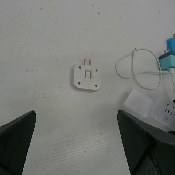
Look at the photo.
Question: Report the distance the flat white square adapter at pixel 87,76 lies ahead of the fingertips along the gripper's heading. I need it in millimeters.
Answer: The axial distance from the jaws to the flat white square adapter at pixel 87,76 is 146 millimeters.

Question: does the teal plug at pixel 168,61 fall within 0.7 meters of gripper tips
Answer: Yes.

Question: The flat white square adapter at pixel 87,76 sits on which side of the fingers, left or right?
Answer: To reach the flat white square adapter at pixel 87,76, the hand has to go right.

